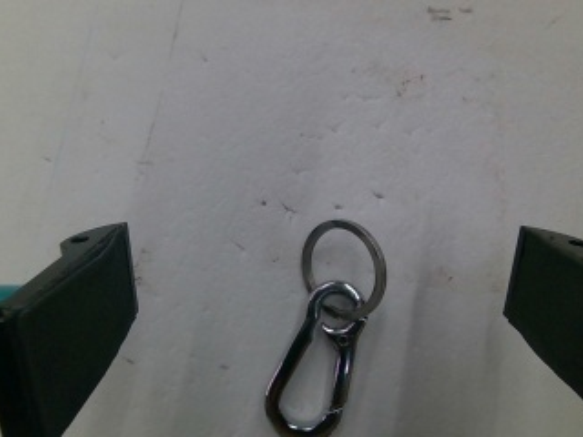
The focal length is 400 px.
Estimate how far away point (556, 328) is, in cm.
7.7
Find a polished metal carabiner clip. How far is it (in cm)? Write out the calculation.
Position in the image: (343, 335)
Endpoints: (287, 350), (350, 371)
Apparent span = sqrt((350 - 287)^2 + (371 - 350)^2) = 66 px
True span ≈ 1.9 cm
Depth = focal length * true span / apparent span = 400 * 1.9 / 66 = 11.5 cm
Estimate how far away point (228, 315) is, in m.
0.13
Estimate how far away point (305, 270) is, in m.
0.13
